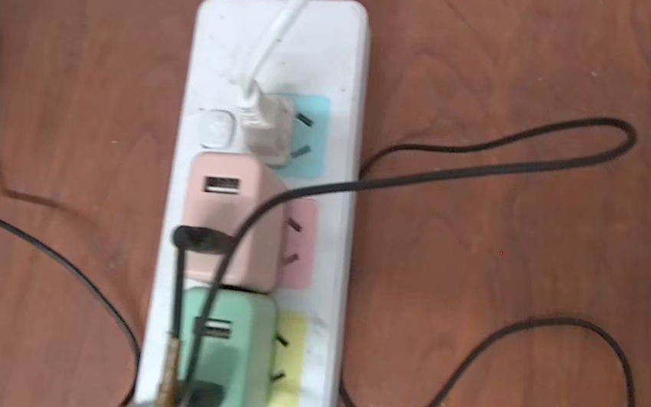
how far away is the green adapter @ (233, 365) from the point at (138, 298)
Tell me briefly. Close to 10.2 centimeters.
Farther one, the point at (138, 298) or the green adapter @ (233, 365)? Tell me briefly. The point at (138, 298) sits farther back.
Of the point at (343, 295) and the point at (473, 31), which sits deeper in the scene? Tell me briefly. The point at (473, 31) is more distant.
What distance is the point at (540, 92) from the camera at? Tell me briefly. Roughly 23.5 centimeters.
Based on this photo, what's the distance between the point at (343, 295) and the point at (473, 31)? Tell me briefly. It comes to 13.1 centimeters.
I'd like the distance from the camera to the point at (446, 328). Tell me briefly. Its depth is about 22.2 centimeters.
